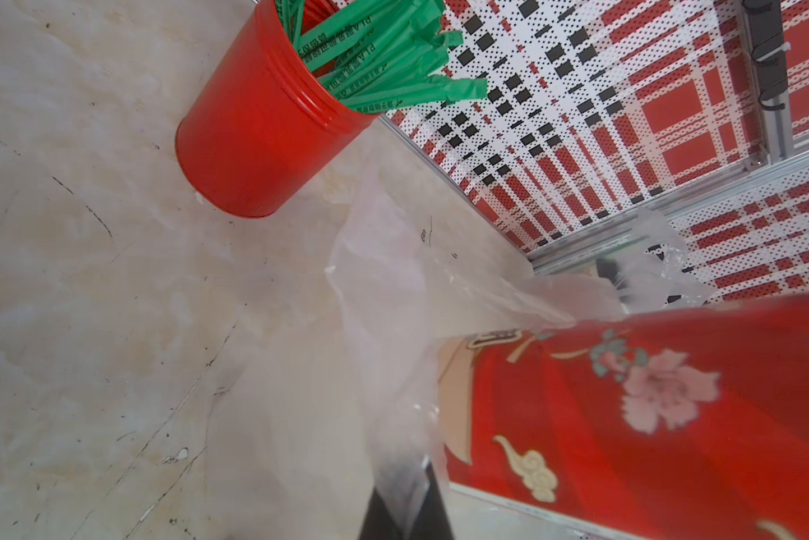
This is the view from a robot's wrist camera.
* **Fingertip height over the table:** 216 millimetres
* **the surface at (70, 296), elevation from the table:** 0 millimetres
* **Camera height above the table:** 291 millimetres
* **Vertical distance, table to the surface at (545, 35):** 235 millimetres
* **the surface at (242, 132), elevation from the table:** 82 millimetres
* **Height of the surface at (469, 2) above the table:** 180 millimetres
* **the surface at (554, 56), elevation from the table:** 231 millimetres
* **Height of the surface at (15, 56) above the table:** 0 millimetres
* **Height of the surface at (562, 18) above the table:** 261 millimetres
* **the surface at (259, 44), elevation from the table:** 133 millimetres
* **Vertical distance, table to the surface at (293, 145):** 103 millimetres
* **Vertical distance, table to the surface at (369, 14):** 168 millimetres
